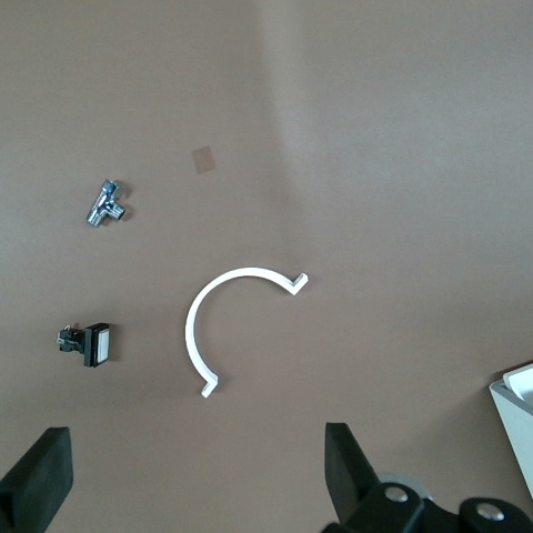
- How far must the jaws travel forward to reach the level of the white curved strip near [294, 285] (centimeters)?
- Looks like 36.6 centimeters.
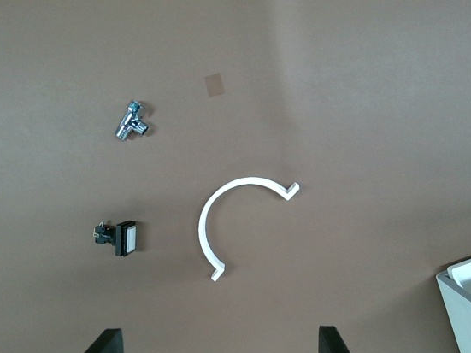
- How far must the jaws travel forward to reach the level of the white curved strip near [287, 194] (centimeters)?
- Looks like 34.1 centimeters.
